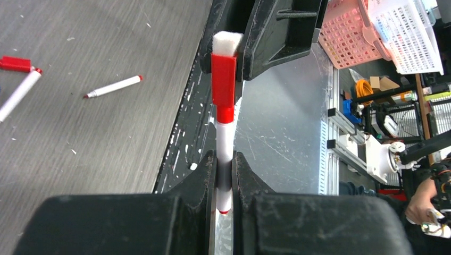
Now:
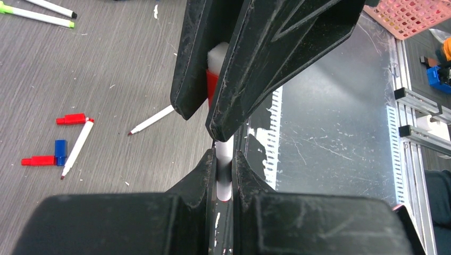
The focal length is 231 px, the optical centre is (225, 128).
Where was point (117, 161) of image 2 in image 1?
[66, 124]
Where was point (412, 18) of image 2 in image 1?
[348, 53]
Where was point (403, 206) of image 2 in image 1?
hidden
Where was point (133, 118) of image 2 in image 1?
[92, 81]
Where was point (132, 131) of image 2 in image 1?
[88, 94]
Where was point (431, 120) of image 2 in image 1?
[348, 139]
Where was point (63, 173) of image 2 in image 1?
out of view
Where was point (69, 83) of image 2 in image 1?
[12, 19]
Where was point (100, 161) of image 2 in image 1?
[43, 121]
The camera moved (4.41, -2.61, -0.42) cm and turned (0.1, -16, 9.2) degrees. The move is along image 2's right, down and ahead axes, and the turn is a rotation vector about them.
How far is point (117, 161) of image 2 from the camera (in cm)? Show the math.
Same point in image 1: (66, 124)
Lens distortion: small
With the camera's turn undone = (66, 124) rotated by (-0.1, 16, -9.2) degrees = (148, 142)
Shift in x = 148 - 117 = 31 px
Pixels from centre = 148 - 225 = -77 px
Depth = (focal length * move right - pixels from centre * move ahead) / shift = (231 * 4.41 - (-77) * (-0.42)) / 31 = (1018.71 - 32.34) / 31 = 986.37 / 31 = 31.8 cm
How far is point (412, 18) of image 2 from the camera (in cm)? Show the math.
Same point in image 1: (348, 53)
Lens distortion: small
With the camera's turn undone = (348, 53) rotated by (-0.1, 16, -9.2) degrees = (429, 9)
Shift in x = 429 - 412 = 17 px
Pixels from centre = 429 - 225 = 204 px
Depth = (focal length * move right - pixels from centre * move ahead) / shift = (231 * 4.41 - 204 * (-0.42)) / 17 = (1018.71 - (-85.68)) / 17 = 1104.39 / 17 = 65.0 cm
